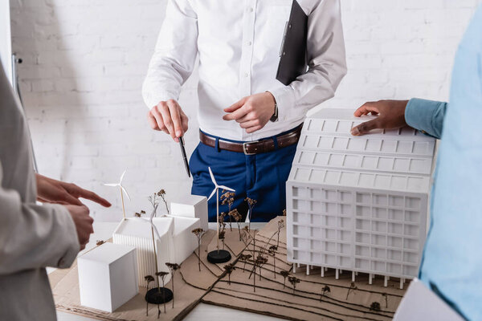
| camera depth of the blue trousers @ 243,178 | 2.70 metres |
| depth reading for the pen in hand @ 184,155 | 2.27 metres |
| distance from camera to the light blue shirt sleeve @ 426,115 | 1.96 metres |
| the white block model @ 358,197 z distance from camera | 1.94 metres |
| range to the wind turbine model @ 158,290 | 1.91 metres |
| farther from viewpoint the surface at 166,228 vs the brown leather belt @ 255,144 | The brown leather belt @ 255,144 |
